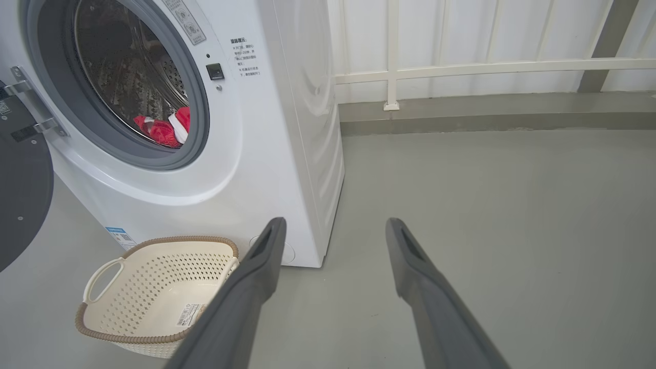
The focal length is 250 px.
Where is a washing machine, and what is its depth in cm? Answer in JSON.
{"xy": [110, 62], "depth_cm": 53.3}
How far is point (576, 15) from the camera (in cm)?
87.4
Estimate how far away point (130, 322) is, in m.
0.528
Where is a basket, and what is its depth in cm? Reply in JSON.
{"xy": [142, 314], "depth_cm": 55.6}
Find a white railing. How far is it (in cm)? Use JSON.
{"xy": [545, 67], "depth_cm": 96.0}
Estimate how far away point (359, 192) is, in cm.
82.0
